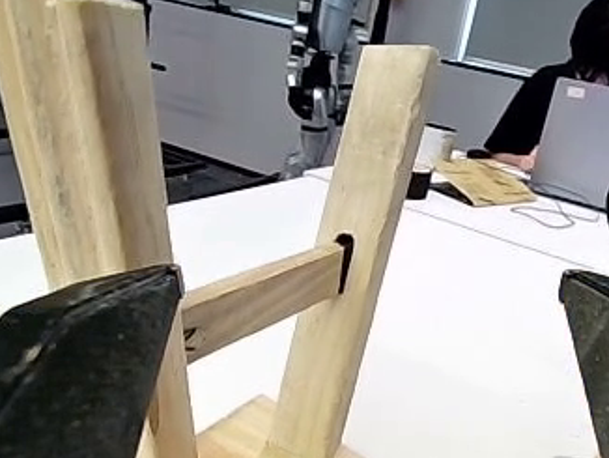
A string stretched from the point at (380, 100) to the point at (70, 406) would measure 182 millimeters.
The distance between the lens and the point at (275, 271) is 214 millimeters.
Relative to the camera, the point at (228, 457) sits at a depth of 303 millimeters.
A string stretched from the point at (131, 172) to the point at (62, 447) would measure 86 millimeters.
